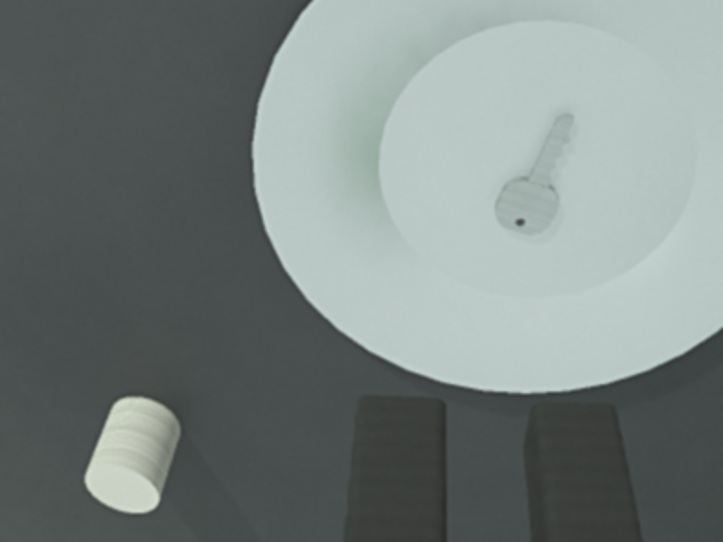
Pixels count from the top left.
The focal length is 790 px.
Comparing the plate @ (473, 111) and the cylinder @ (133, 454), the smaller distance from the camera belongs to the plate.
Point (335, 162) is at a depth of 0.298 meters.
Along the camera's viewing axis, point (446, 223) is 0.317 meters out.
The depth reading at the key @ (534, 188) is 0.298 meters.
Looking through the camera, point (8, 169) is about 0.325 meters away.
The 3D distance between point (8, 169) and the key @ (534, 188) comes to 0.225 meters.
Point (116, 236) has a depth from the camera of 0.342 meters.
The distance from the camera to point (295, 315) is 0.360 meters.
